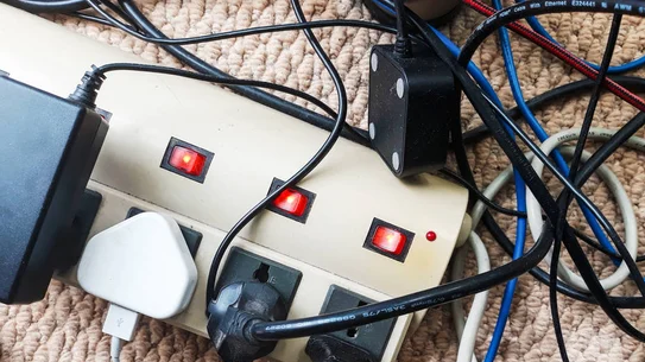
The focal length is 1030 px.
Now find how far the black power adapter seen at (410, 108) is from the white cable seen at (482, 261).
Approximately 87 mm.
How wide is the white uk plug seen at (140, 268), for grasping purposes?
Looks like 52 mm.
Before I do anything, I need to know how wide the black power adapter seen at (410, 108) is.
Probably around 37 mm.
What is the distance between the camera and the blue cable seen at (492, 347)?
Its depth is about 489 mm.
